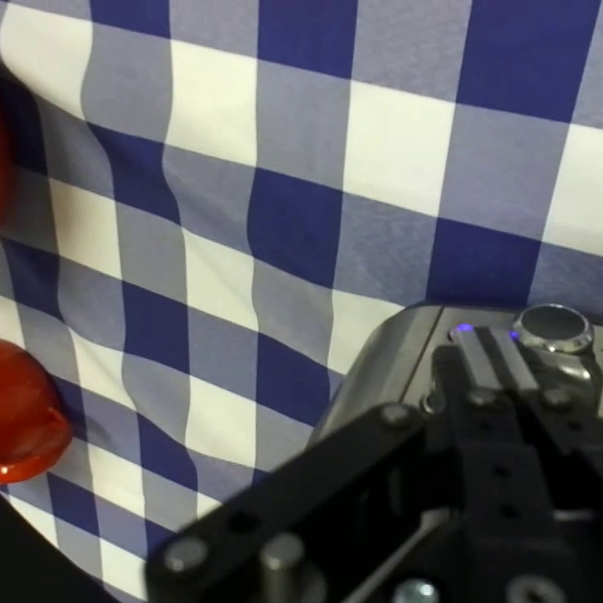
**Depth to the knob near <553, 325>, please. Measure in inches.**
7.9 inches

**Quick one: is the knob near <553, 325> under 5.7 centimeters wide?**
yes

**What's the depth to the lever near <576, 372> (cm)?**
19.3 centimeters

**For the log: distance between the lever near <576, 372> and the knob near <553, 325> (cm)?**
1.7 centimeters

